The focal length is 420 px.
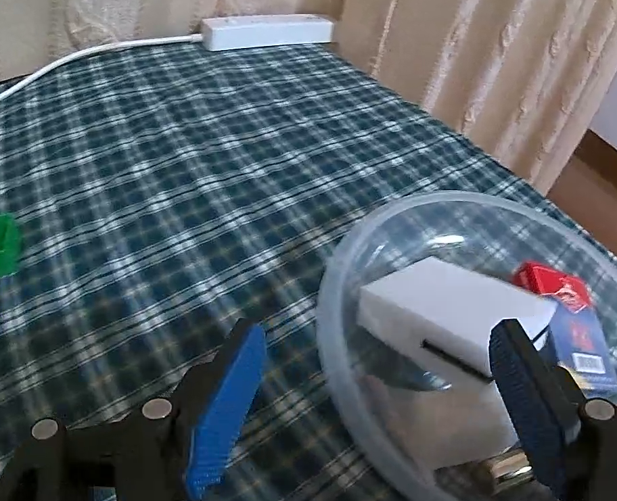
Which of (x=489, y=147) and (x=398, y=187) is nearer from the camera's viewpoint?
(x=398, y=187)

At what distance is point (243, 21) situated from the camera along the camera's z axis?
1.443 feet

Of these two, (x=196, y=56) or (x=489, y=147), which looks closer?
(x=196, y=56)

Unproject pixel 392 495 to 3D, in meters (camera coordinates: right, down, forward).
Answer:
(0.033, 0.112, 0.162)

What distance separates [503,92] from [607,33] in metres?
0.54

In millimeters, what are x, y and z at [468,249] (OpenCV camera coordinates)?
(113, 0, 280)

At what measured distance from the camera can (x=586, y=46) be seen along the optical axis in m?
0.91

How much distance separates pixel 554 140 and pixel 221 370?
139.6 cm

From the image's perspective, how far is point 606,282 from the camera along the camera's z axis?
240 mm

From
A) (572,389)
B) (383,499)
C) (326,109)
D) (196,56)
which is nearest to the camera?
(572,389)

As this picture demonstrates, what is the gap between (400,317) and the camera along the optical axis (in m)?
0.19

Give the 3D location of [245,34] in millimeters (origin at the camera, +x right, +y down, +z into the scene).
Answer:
(-82, -250, 438)

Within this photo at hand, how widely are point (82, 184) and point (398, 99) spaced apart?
1.054 ft

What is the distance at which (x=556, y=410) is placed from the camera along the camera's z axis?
0.07 m

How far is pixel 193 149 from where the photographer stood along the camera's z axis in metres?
0.30

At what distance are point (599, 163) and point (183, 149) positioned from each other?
8.755 feet

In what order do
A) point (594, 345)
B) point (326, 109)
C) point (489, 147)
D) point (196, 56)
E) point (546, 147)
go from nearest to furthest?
point (594, 345), point (326, 109), point (196, 56), point (489, 147), point (546, 147)

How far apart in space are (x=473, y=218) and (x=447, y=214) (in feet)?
0.09

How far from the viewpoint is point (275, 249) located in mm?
251

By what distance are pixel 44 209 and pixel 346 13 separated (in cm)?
42.8

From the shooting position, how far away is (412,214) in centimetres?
25.2

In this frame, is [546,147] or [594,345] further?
[546,147]

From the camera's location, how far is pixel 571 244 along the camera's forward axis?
257 mm
